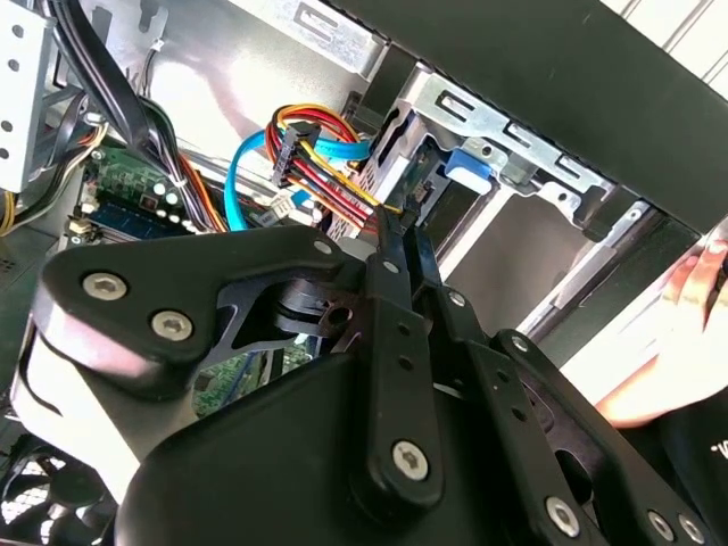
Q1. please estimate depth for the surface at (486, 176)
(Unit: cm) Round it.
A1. The surface at (486, 176) sits about 16cm away.

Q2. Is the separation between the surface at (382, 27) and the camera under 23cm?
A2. Yes.

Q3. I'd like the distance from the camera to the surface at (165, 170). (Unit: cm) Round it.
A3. Somewhere near 25cm.

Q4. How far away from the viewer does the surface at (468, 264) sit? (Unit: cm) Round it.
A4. It's about 30cm away.

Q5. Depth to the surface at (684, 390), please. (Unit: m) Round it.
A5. About 0.45m from the camera.

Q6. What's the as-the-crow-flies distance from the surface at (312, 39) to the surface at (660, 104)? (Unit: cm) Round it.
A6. I get 11cm.

